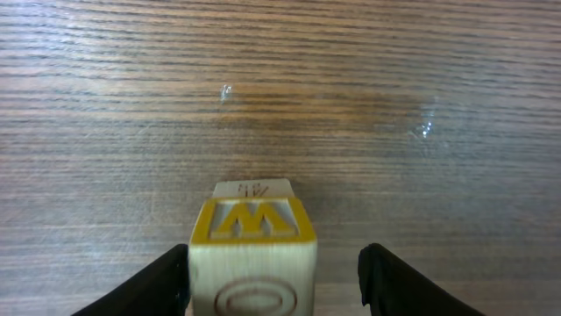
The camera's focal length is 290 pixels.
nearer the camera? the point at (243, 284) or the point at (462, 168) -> The point at (243, 284)
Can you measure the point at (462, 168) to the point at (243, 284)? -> 0.12 metres
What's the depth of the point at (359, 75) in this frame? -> 0.12 metres
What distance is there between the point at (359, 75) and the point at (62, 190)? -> 0.13 metres
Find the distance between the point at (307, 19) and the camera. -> 0.11 metres
